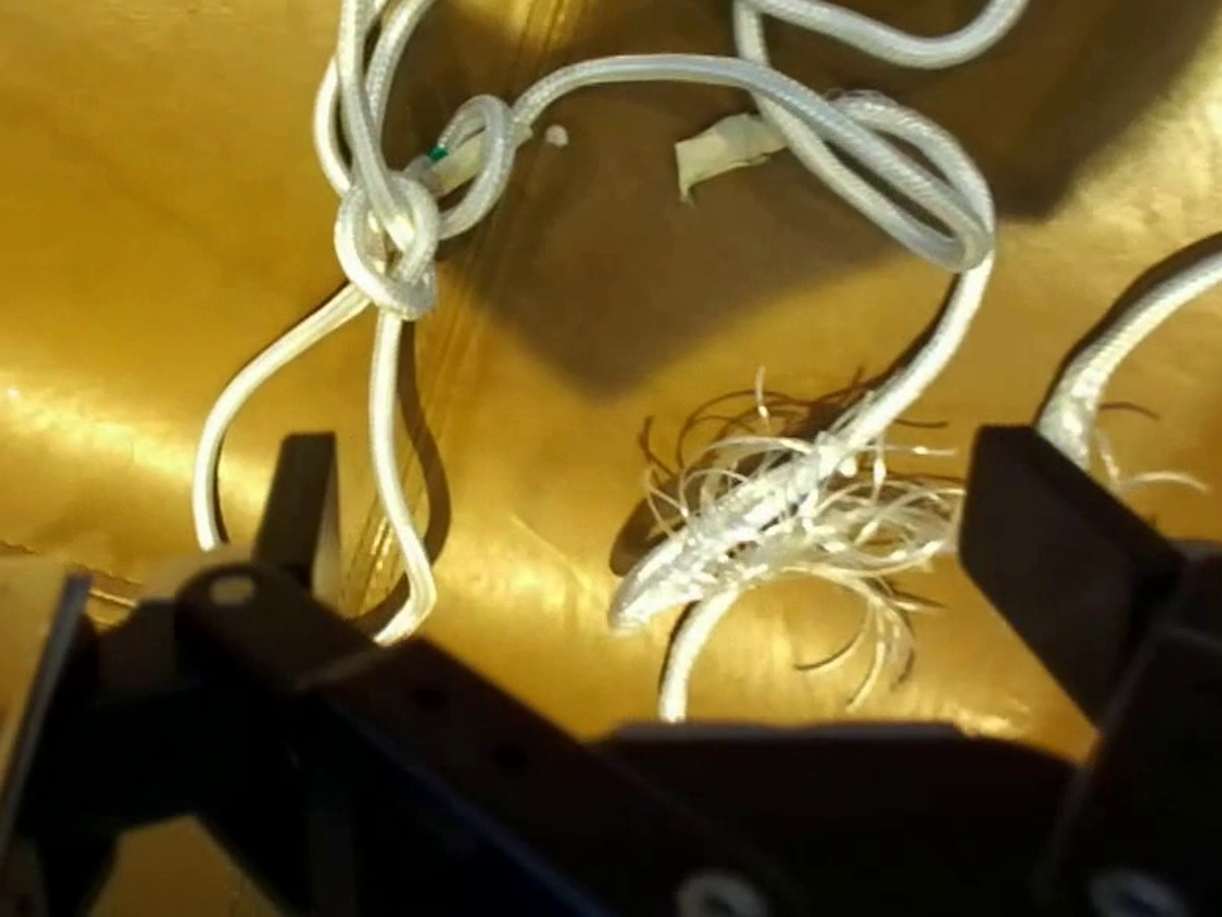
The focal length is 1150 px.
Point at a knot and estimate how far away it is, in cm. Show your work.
Location: (384, 250)
Edge pixels: (333, 240), (437, 249)
Apparent size = sqrt((437 - 333)^2 + (249 - 240)^2) = 104 px
Real size: about 2.5 cm
Depth = focal length * real size / apparent size = 1150 * 2.5 / 104 = 27.6 cm
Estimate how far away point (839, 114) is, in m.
0.259
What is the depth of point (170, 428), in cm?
33.2
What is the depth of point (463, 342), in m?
0.308
